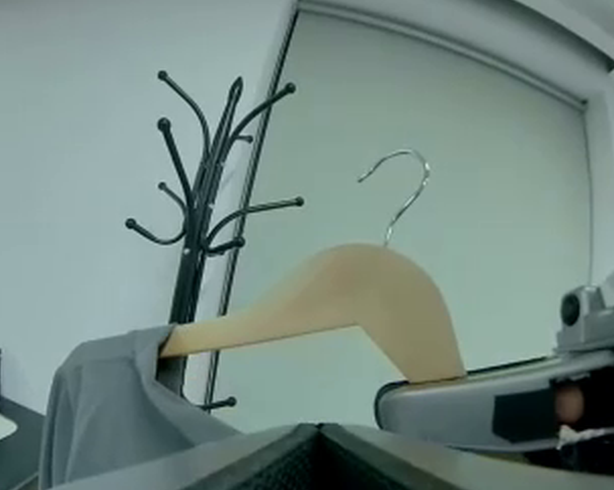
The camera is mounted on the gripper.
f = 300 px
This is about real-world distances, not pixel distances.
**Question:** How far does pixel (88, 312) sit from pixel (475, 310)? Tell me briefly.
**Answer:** Looks like 133.0 centimeters.

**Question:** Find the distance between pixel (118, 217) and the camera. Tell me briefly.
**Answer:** About 86.4 centimeters.

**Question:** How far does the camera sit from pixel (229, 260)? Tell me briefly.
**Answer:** It's about 101.0 centimeters away.

